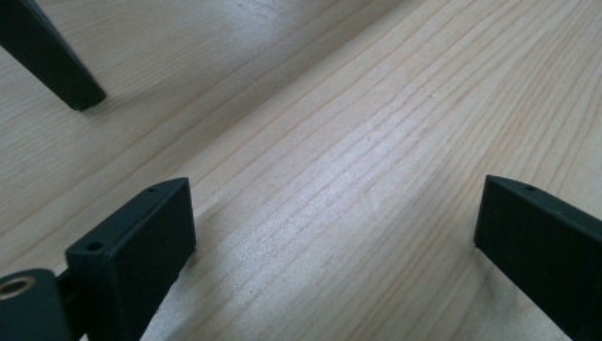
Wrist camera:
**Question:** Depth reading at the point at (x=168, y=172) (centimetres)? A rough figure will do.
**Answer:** 15

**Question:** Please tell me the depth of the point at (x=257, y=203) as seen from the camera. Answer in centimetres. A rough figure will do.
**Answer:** 14

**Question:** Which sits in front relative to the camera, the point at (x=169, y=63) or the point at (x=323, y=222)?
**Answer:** point at (x=323, y=222)

